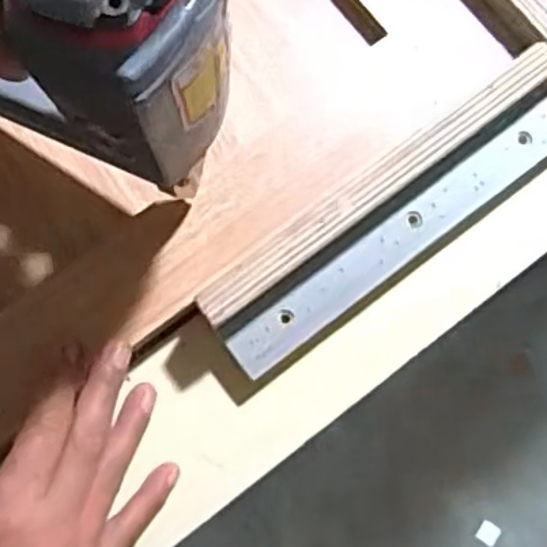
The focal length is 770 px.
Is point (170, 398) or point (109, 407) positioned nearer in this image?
point (109, 407)

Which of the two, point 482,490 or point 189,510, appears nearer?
point 189,510

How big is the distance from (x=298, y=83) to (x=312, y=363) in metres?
0.150

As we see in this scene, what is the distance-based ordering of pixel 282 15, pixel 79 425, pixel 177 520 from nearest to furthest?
pixel 79 425 < pixel 177 520 < pixel 282 15

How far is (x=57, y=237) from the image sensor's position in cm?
39.5

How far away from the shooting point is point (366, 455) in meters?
1.261

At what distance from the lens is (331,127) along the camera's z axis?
1.321ft

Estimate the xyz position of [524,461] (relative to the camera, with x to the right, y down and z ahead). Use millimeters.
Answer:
(368, 274, 1180)

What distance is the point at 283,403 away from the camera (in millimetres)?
400

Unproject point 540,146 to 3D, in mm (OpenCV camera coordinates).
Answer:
(141, -68, 410)

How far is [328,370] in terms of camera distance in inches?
15.92

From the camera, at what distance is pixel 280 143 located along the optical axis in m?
0.399

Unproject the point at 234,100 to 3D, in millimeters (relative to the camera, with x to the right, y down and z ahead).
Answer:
(-21, -95, 415)

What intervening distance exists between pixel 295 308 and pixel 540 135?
160 millimetres

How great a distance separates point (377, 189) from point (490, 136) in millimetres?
76

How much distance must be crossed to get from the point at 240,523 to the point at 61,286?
3.076 ft

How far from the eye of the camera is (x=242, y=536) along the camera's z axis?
1.208m

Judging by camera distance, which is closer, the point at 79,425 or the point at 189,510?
the point at 79,425

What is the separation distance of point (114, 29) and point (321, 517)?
1094mm

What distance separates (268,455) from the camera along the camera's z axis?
393 millimetres

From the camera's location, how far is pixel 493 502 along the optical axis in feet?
3.798

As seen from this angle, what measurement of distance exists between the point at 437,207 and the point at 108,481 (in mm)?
210

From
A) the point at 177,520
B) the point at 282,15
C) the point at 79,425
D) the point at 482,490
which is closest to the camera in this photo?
the point at 79,425
